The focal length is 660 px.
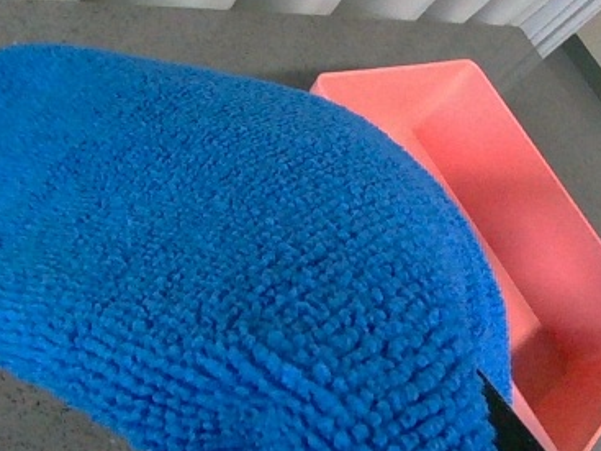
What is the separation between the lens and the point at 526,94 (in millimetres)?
967

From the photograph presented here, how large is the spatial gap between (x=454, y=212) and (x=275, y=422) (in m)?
0.057

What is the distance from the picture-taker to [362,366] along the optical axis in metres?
0.070

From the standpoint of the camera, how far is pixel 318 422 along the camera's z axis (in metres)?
0.066

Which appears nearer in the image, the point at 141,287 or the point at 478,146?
the point at 141,287

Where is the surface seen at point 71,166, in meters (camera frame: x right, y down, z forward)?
(-0.041, -0.011, 0.120)

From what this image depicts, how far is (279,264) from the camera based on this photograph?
0.084 meters

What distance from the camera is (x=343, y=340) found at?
72 mm

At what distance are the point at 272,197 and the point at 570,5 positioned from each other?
111.7 cm

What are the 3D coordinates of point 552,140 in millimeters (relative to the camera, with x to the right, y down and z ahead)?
(368, -124, 928)

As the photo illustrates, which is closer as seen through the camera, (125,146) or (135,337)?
(135,337)

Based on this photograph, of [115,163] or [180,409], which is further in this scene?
[115,163]

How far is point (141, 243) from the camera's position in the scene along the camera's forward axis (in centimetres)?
9.5

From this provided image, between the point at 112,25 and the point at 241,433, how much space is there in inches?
20.86

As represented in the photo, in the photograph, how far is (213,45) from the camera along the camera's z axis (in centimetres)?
60.3

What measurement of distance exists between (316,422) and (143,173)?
6.2 centimetres

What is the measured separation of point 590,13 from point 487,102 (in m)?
0.577

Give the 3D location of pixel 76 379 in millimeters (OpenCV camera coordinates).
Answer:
(-27, 19, 81)

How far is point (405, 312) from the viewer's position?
0.075m

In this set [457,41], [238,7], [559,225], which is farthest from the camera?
[457,41]

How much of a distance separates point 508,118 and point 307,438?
1.994ft

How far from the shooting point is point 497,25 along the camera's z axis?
3.452 ft

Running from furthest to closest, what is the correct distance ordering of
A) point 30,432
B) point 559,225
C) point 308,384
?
point 559,225
point 30,432
point 308,384
